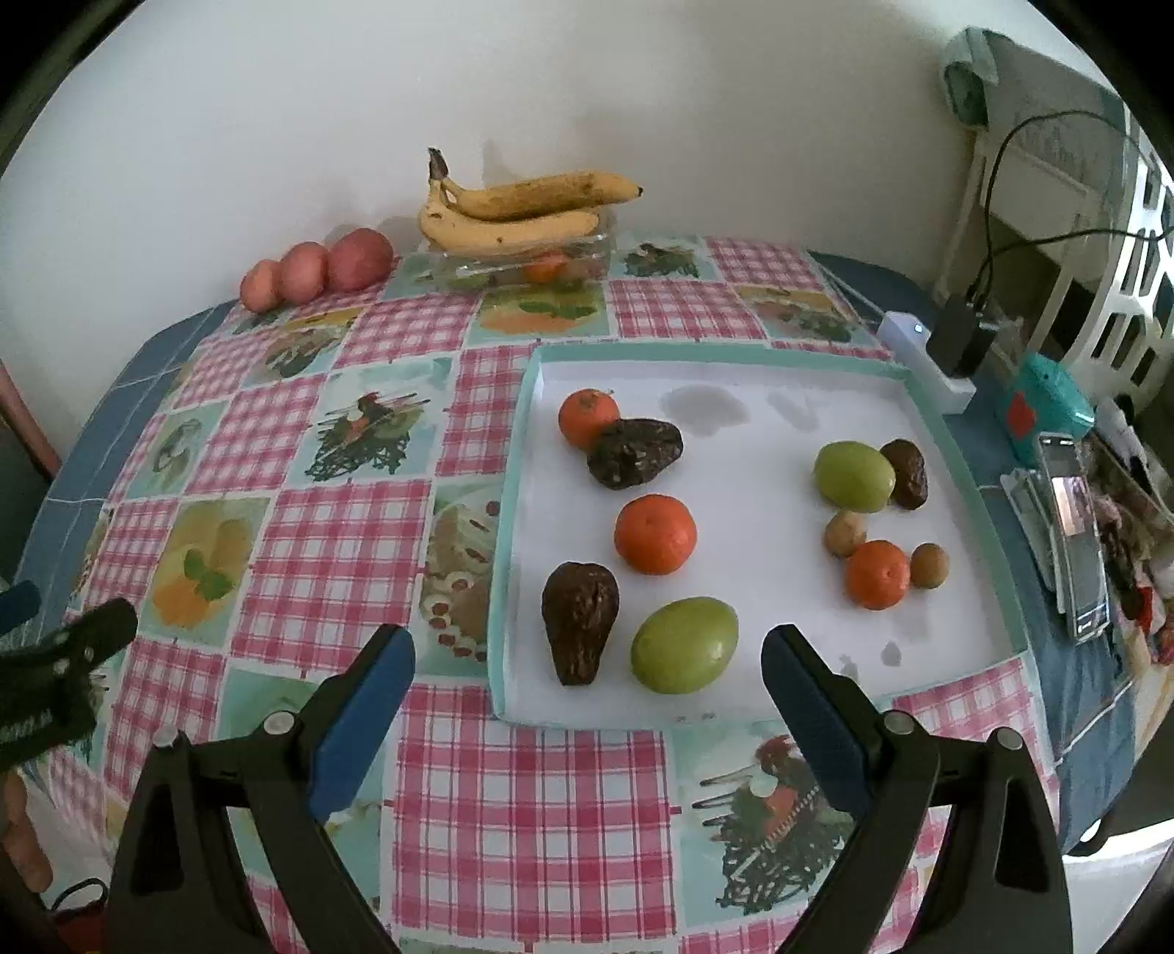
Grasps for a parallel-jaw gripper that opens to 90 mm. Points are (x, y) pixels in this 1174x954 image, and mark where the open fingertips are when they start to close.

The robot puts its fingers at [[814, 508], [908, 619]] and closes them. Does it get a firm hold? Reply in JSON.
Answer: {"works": true}

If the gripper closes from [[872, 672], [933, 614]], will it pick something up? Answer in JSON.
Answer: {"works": false, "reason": "misses"}

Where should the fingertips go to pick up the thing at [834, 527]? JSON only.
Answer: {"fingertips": [[823, 514], [885, 625]]}

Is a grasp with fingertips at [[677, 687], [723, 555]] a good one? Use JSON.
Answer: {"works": false, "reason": "finger_hits_object"}

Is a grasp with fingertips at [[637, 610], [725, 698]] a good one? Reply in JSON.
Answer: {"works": true}

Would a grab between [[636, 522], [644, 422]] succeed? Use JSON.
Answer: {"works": false, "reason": "blocked"}

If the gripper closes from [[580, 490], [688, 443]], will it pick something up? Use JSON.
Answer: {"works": true}

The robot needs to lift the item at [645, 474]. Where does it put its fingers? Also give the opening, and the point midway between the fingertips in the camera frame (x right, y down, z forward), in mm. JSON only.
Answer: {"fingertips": [[577, 497], [688, 437]], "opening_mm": 79, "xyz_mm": [29, -22, 252]}

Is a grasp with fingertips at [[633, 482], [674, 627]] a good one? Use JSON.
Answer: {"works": false, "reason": "blocked"}

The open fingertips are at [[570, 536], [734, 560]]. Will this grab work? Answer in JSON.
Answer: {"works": true}

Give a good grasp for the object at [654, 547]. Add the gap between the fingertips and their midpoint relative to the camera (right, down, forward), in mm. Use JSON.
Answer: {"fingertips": [[594, 537], [712, 561]], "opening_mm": 60, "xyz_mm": [34, 22, 221]}

